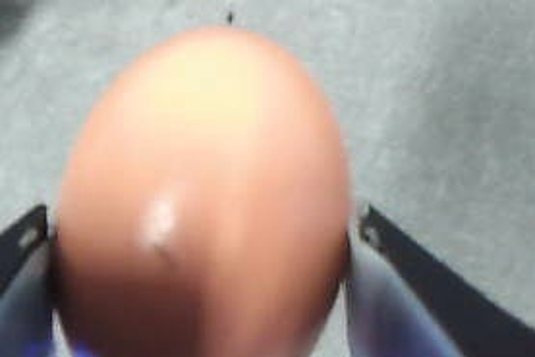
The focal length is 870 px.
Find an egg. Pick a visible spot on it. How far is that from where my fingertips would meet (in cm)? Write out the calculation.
Where the fingertips would meet: pixel (199, 226), depth ≈ 13.4 cm
Egg: pixel (199, 255), depth ≈ 10.4 cm
Ahead = object depth - fingertip depth = 10.4 - 13.4 = -3.0 cm
Right of the fingertips ≈ 0.0 cm
Down from the fingertips ≈ -0.2 cm
Straight-line distance = sqrt(ahead^2 + right^2 + down^2) = sqrt((-3.0)^2 + 0.0^2 + (-0.2)^2) = 3.0 cm
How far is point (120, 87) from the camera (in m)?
0.123
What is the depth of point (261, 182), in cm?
10.9
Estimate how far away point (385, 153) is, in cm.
30.9
